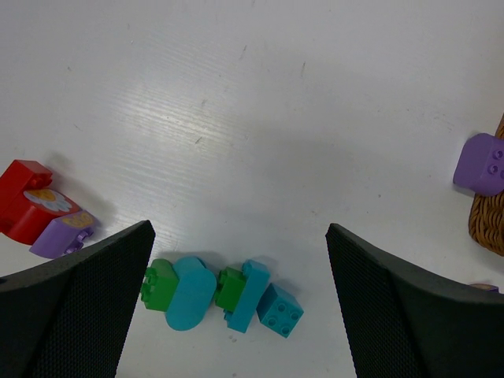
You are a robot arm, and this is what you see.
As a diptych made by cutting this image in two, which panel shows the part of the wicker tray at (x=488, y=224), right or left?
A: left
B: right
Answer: B: right
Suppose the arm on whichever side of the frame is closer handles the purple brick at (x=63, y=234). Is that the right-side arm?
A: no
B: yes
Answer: A: no
